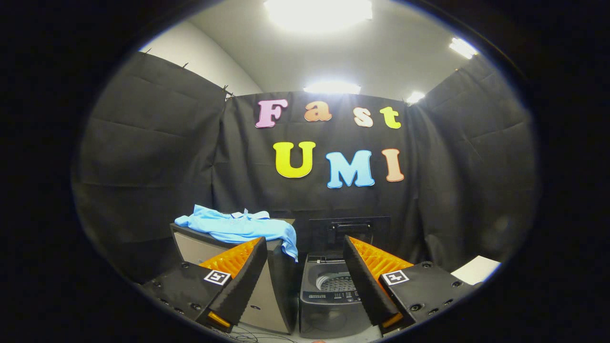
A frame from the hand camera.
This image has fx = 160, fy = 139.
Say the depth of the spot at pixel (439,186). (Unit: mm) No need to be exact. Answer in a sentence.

In camera coordinates, the spot at pixel (439,186) has a depth of 834 mm.

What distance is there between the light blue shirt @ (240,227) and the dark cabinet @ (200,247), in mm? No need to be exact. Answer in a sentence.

Between the light blue shirt @ (240,227) and the dark cabinet @ (200,247), the distance is 159 mm.

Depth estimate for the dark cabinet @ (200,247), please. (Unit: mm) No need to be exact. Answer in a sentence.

The dark cabinet @ (200,247) sits 327 mm from the camera.

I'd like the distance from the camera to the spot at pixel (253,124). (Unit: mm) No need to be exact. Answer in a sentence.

The z-distance from the camera to the spot at pixel (253,124) is 1157 mm.

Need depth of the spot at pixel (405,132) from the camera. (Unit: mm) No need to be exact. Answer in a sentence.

The scene depth at the spot at pixel (405,132) is 1177 mm.

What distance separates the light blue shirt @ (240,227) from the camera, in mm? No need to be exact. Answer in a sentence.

From the viewpoint of this photo, the light blue shirt @ (240,227) is 376 mm away.

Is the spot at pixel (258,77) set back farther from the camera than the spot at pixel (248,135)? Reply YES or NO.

YES.

